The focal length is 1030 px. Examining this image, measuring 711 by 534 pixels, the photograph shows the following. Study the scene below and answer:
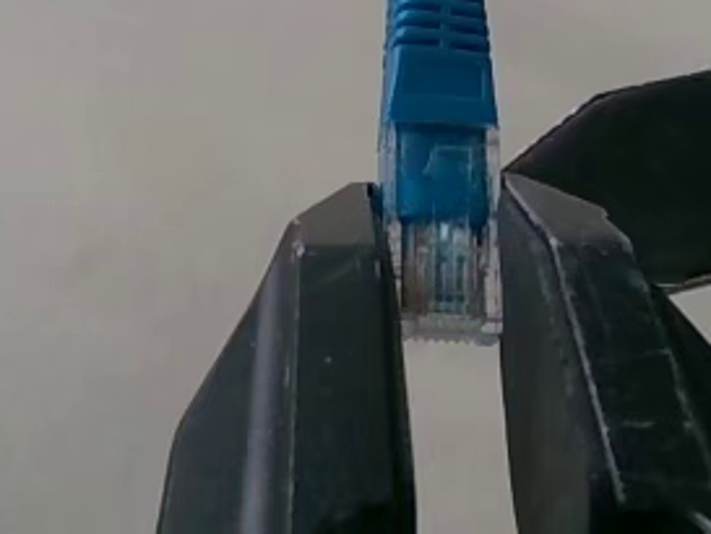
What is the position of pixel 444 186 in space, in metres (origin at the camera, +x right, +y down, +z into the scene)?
(0.009, -0.008, 0.102)

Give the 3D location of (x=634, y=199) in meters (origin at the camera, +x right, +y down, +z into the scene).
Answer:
(0.035, -0.009, 0.129)

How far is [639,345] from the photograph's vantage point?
7.0 centimetres

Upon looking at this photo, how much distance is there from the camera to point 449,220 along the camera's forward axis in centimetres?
10.1

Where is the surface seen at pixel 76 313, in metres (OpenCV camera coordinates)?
(-0.048, 0.008, 0.179)

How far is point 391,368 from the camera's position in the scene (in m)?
0.070

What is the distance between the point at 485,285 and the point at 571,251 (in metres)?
0.021

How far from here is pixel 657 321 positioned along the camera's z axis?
0.238 feet

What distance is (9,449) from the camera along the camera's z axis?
0.162m

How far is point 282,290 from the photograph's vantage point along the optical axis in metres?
0.077

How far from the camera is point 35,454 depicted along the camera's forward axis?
0.531 feet

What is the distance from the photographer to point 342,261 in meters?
0.079

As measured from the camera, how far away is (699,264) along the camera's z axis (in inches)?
5.02
